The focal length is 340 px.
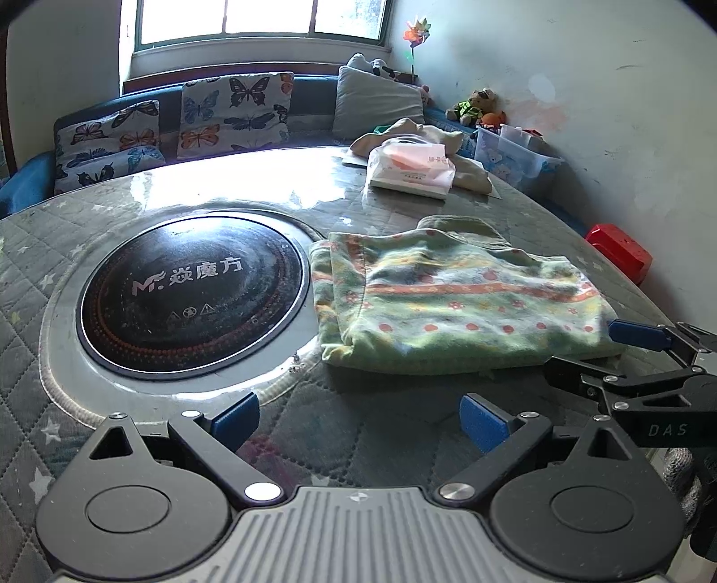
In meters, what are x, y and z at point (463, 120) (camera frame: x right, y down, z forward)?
(0.625, -1.181, 1.709)

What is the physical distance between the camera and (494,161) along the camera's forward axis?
4.921 feet

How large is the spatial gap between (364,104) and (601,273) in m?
1.77

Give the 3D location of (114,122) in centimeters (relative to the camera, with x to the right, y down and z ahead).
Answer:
(-123.5, -96.4, 110.9)

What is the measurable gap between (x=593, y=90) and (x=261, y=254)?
1.79 m

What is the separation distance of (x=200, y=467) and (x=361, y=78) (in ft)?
7.05

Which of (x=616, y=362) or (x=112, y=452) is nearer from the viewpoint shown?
(x=112, y=452)

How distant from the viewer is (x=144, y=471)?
0.06 m

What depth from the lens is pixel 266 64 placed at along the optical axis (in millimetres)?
1716

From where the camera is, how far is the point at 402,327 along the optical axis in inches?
9.43

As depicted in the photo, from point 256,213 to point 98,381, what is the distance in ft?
0.87

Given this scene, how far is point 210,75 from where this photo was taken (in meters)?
1.54

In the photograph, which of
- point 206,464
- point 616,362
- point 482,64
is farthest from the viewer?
point 482,64

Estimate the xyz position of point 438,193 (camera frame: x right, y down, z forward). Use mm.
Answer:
(115, -179, 461)

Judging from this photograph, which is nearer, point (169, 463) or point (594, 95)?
point (169, 463)

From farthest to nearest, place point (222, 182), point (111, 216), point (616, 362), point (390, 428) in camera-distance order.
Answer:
point (222, 182) > point (111, 216) > point (616, 362) > point (390, 428)

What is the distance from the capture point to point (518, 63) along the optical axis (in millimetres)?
1352

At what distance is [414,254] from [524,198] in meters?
0.42

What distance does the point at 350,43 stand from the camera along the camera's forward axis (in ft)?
6.85

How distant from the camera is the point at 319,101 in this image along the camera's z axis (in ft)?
5.49

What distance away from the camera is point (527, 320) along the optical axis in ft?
0.85

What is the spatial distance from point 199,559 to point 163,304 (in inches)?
10.37

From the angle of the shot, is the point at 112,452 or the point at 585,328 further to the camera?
the point at 585,328
